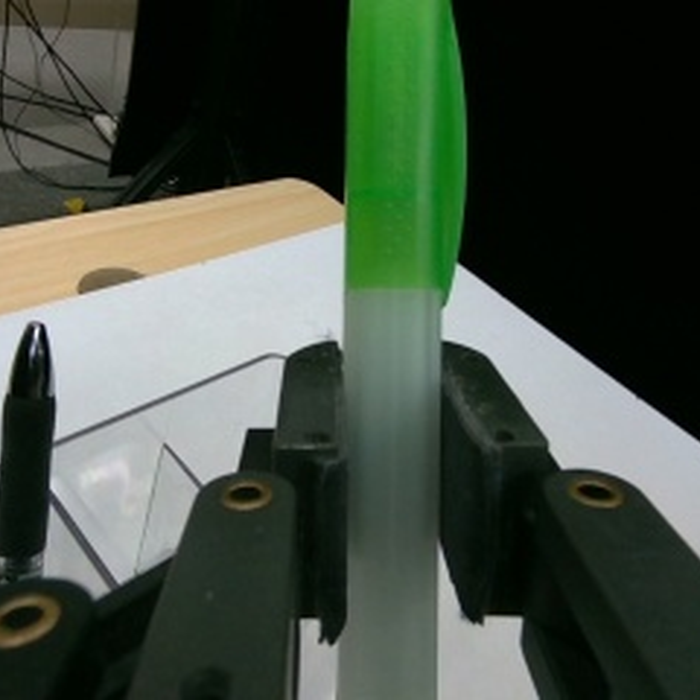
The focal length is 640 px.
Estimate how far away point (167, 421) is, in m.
0.186
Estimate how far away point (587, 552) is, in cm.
6.1
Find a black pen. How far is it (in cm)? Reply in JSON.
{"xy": [21, 450], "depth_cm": 14.0}
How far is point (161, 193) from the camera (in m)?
1.428
